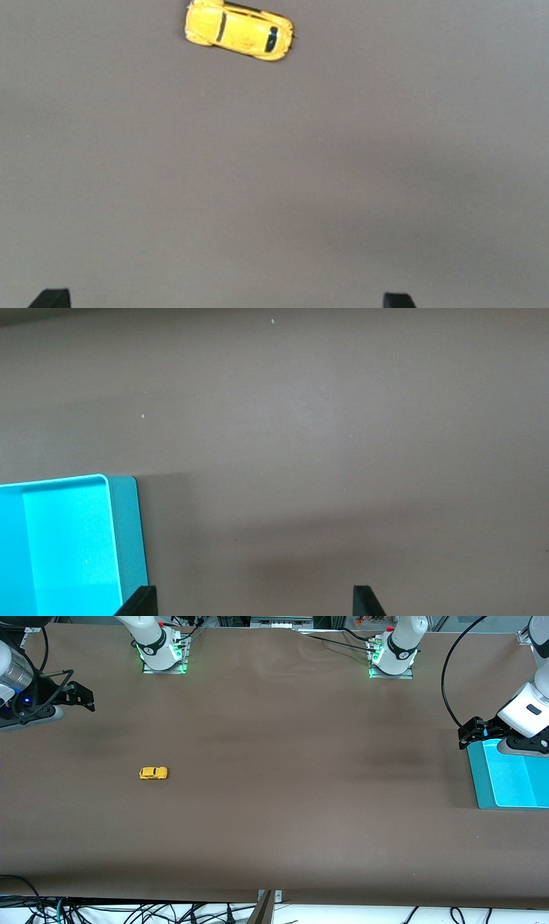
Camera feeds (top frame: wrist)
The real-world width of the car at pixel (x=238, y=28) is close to 1.8 in.
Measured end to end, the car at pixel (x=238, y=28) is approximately 4.3 in.
